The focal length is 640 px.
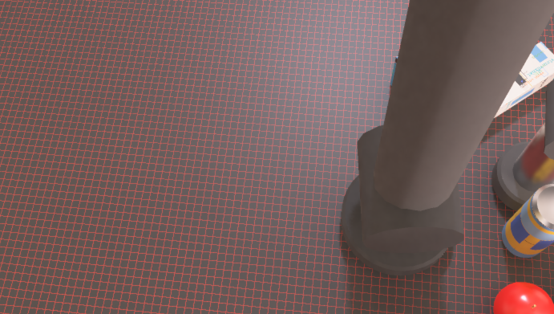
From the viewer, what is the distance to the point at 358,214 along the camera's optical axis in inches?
31.74

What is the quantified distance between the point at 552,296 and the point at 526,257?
0.181 feet

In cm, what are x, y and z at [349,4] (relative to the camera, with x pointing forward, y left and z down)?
(96.9, -11.0, -23.1)

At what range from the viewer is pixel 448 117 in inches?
18.05

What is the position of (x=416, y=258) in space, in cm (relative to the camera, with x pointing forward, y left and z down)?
(78.1, -17.0, 12.3)

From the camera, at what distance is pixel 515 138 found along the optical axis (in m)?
0.871

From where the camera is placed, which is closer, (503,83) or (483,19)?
(483,19)

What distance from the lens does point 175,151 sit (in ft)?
2.926

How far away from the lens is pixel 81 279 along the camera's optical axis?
830 millimetres

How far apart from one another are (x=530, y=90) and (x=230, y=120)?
414 millimetres

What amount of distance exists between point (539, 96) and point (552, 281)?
10.16 inches

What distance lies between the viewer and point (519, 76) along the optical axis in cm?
86.7

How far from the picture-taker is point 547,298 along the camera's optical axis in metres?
0.736

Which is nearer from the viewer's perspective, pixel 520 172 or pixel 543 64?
pixel 520 172

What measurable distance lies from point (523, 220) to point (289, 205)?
0.292 metres

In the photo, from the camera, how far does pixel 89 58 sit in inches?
37.71

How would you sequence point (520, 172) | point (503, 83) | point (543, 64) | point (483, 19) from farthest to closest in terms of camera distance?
point (543, 64) > point (520, 172) > point (503, 83) > point (483, 19)
